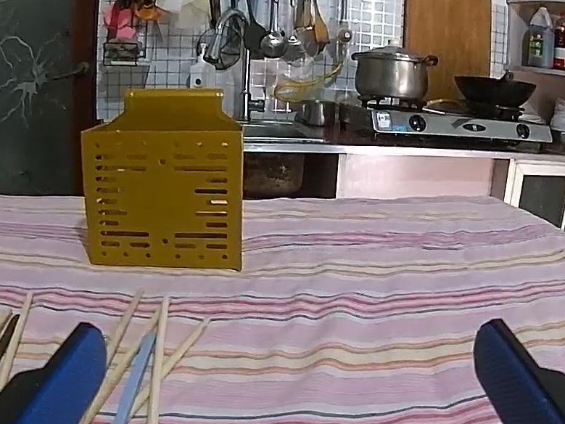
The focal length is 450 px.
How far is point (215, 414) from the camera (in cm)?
22.6
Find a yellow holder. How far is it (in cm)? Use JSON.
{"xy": [162, 169], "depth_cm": 39.5}
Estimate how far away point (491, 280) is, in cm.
39.1
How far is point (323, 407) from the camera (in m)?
0.236
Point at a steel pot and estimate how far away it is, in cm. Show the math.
Pixel: (392, 70)
Opposite edges: (356, 70), (428, 73)
Span in the image = sqrt((428 - 356)^2 + (73 - 70)^2) = 72 px
Real span ≈ 23.7 cm
Depth = focal length * real span / span in the image = 450 * 23.7 / 72 = 148.1 cm
